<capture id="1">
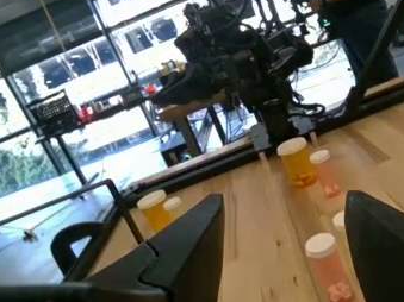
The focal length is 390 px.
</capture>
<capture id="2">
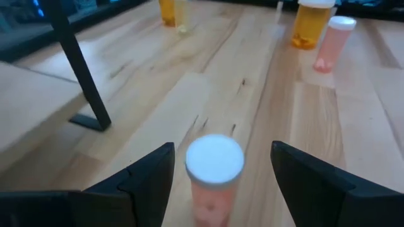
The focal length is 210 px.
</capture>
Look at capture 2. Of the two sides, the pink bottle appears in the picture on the right.
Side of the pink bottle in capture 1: right.
